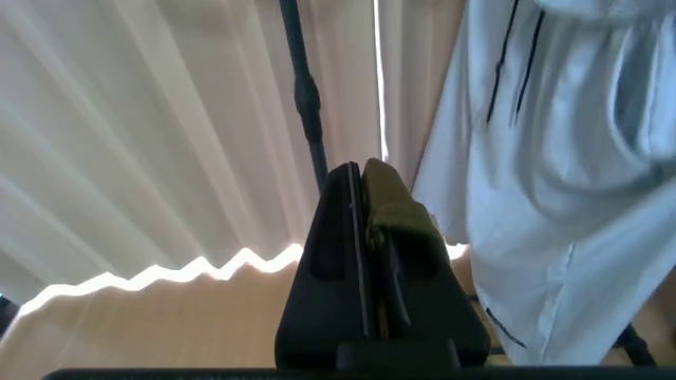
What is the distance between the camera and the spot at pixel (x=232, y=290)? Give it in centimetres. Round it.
113 centimeters

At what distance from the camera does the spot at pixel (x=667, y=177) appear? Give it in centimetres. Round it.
32 centimeters

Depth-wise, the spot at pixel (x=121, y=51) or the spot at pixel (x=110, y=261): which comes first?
The spot at pixel (x=121, y=51)

